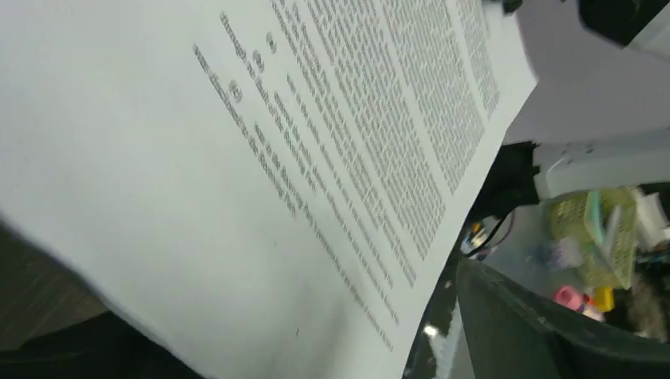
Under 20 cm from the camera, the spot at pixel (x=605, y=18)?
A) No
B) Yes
A
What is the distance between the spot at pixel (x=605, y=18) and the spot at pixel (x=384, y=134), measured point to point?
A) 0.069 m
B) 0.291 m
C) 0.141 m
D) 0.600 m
B
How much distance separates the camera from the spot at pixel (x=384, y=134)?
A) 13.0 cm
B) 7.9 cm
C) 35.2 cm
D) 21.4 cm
D
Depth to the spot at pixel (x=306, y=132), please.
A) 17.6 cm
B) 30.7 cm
A
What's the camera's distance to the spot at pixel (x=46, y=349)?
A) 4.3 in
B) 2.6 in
B
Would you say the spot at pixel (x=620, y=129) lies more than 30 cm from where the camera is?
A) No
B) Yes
B
